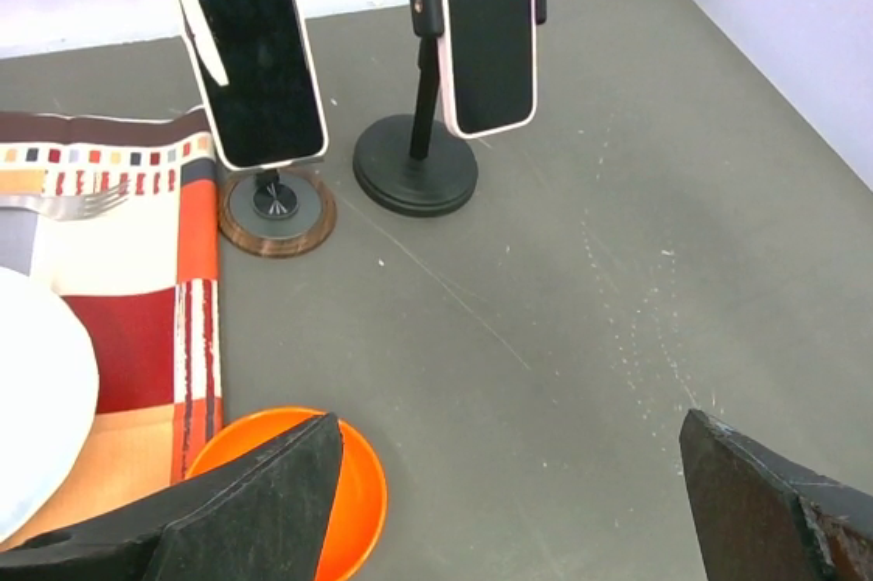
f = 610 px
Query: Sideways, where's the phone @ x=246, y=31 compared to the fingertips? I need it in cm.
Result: Left by 17.1 cm
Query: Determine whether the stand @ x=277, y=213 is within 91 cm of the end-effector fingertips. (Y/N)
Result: Y
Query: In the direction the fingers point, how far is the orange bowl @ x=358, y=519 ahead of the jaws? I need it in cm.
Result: Approximately 7.6 cm
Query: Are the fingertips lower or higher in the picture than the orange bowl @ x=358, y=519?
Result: Higher
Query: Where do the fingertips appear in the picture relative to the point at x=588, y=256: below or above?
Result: Below
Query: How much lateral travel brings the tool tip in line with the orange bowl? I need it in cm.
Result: Left by 9.1 cm
